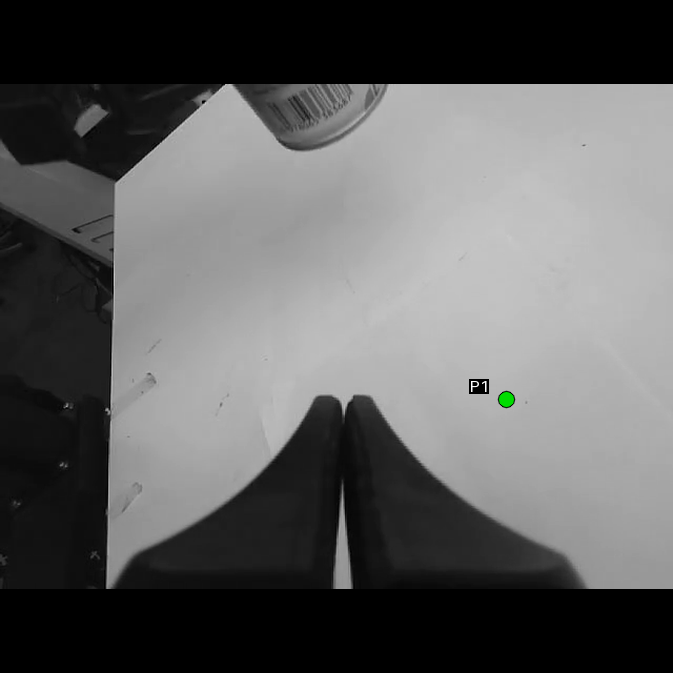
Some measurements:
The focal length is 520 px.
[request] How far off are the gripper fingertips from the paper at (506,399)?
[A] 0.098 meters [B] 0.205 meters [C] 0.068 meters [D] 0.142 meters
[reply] [B] 0.205 meters
